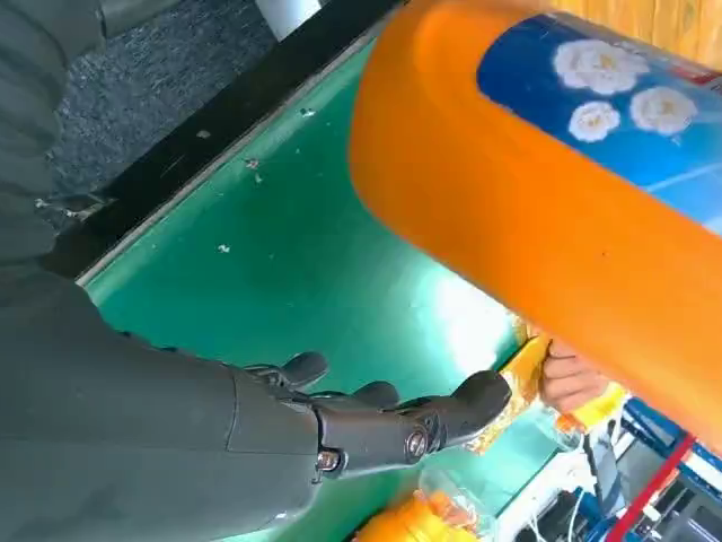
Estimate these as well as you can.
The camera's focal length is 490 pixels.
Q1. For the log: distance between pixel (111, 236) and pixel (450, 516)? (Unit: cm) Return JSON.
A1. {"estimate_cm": 36.2}

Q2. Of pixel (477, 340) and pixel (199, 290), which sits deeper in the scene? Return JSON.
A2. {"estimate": "pixel (477, 340)"}

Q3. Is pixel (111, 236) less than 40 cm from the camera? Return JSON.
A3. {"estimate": true}

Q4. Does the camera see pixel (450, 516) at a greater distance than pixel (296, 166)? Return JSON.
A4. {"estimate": true}

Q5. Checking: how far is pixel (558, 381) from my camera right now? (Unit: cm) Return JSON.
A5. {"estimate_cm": 42.8}

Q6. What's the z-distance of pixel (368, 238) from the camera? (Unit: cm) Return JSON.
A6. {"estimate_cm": 25.1}

